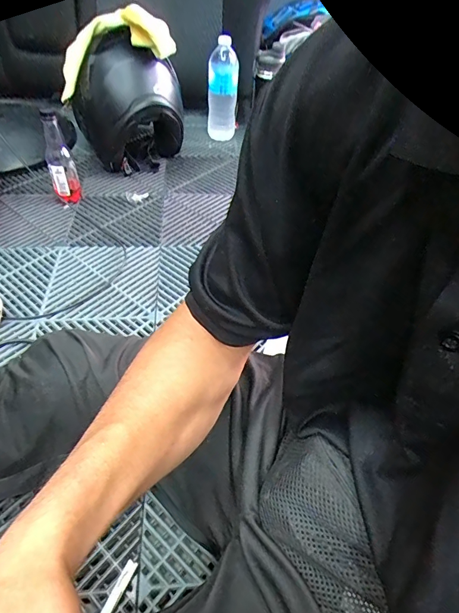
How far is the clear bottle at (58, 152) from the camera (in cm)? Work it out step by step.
Edges: (45, 111), (72, 203)
Physical span ≈ 20.5 cm
Span in pixels = sqrt((72 - 45)^2 + (203 - 111)^2) = 96 px
Focal length ≈ 410 px
Distance = focal length * physical span / span in pixels = 410 * 20.5 / 96 = 87.6 cm
